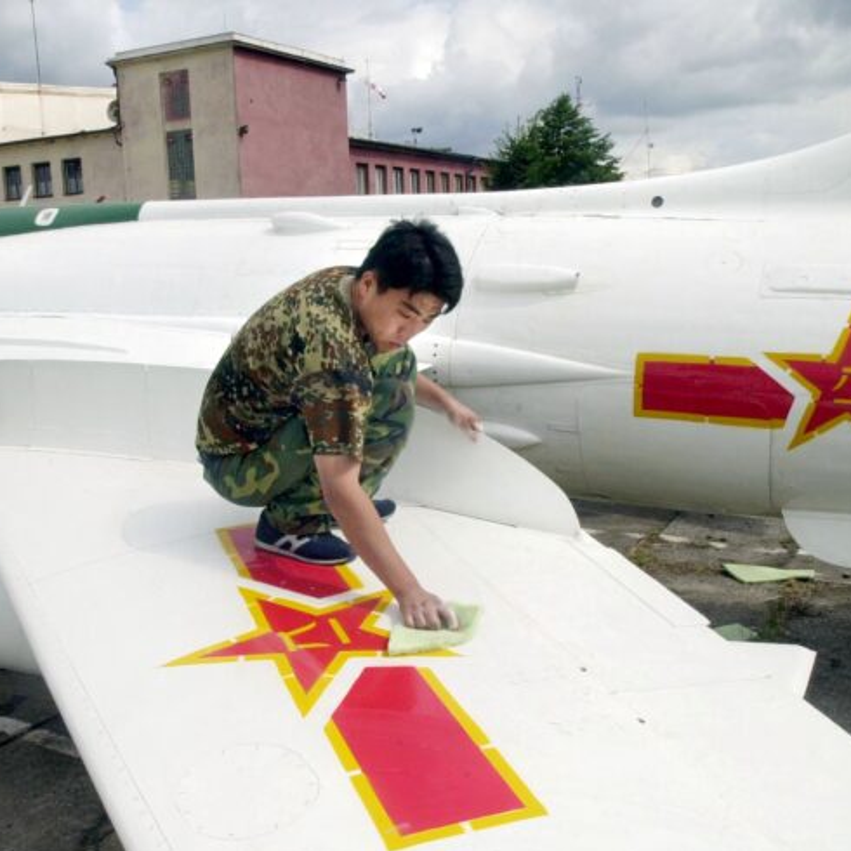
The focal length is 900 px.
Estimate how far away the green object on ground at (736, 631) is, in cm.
471.5
